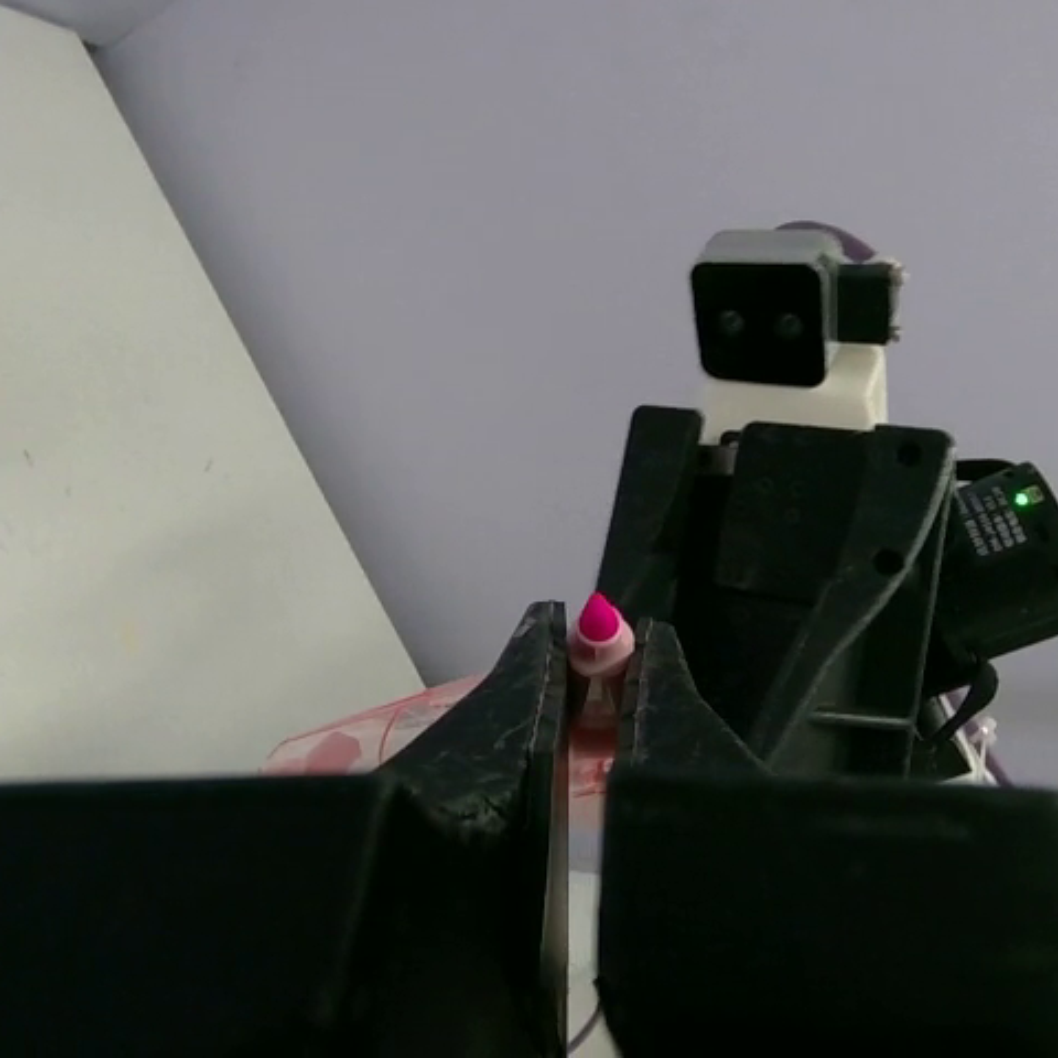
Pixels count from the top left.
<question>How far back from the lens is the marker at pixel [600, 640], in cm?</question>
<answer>It's 12.6 cm away.</answer>
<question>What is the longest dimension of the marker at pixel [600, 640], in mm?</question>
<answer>Around 19 mm long.</answer>
